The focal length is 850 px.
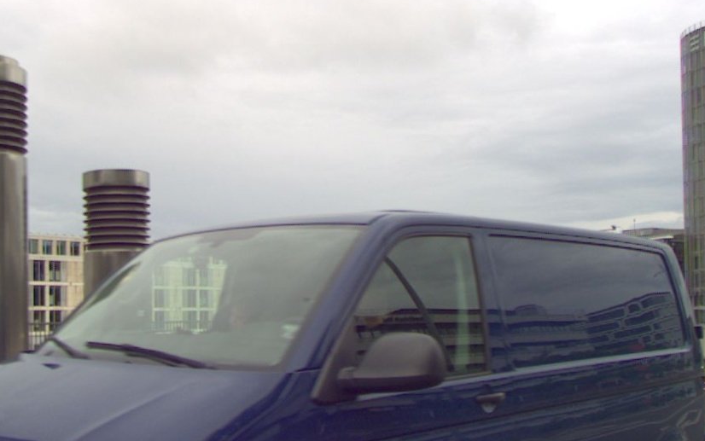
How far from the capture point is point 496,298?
3.69m

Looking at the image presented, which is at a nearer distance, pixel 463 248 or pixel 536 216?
pixel 463 248

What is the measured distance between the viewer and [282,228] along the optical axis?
363 cm

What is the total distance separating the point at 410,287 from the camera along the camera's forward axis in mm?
4035

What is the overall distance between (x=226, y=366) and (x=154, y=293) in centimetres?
153

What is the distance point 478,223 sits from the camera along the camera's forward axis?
3828 mm

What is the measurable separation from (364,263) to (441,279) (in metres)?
0.91

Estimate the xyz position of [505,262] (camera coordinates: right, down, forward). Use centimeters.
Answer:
(65, 19, 390)

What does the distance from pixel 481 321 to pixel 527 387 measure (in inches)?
12.9

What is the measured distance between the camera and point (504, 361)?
3.68 meters

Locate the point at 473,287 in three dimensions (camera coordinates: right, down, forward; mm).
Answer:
(516, 293, 3885)

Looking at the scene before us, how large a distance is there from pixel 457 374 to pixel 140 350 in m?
1.22

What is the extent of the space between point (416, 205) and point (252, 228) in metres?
0.72

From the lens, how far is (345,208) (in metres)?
3.87

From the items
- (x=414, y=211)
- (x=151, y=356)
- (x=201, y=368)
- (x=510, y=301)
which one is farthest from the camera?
(x=510, y=301)

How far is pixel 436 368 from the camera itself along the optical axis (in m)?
3.34

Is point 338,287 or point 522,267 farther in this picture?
point 522,267

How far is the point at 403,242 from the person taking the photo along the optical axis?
337 centimetres

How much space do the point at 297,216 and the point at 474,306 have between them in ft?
2.84

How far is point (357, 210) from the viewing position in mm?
3680

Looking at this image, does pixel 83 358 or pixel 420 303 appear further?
pixel 420 303

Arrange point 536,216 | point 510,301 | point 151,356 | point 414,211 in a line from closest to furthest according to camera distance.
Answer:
point 151,356, point 414,211, point 510,301, point 536,216

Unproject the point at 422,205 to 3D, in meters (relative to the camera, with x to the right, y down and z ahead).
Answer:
(0.29, -0.06, 3.78)
